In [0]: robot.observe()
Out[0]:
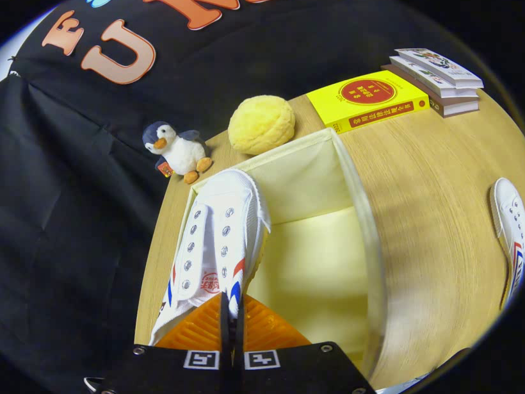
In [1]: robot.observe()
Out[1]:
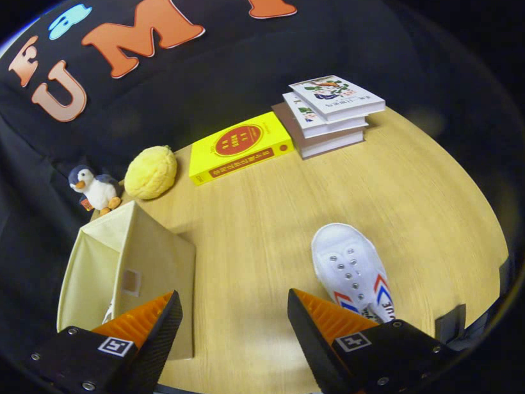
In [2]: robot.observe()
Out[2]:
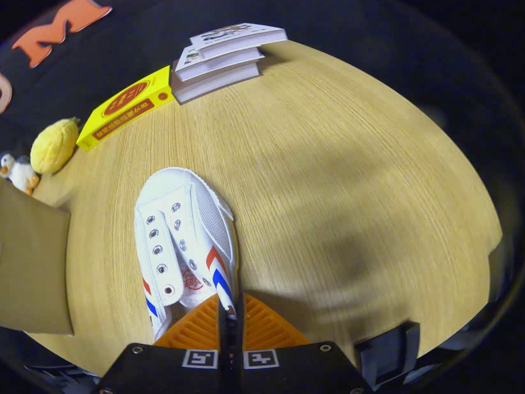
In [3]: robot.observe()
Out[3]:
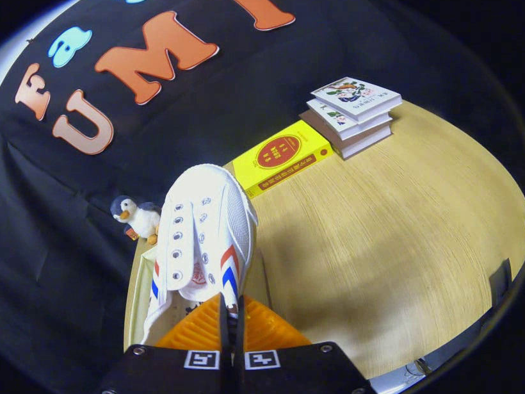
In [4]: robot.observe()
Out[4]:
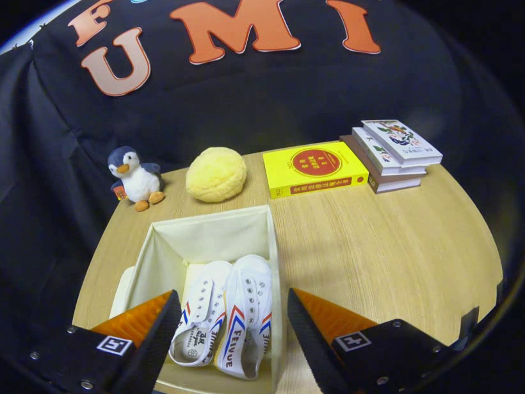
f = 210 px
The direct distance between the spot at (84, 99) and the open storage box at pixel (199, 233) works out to 90cm.
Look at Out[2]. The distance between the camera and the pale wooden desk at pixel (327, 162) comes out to 21cm.
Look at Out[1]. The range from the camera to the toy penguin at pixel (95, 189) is 56cm.
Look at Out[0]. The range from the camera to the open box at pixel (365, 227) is 12cm.
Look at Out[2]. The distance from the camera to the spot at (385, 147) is 20cm.
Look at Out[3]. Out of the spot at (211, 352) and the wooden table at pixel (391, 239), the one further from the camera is the wooden table at pixel (391, 239).
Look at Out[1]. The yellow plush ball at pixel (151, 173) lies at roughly 49cm from the camera.
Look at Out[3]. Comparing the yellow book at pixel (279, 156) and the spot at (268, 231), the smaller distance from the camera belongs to the spot at (268, 231).
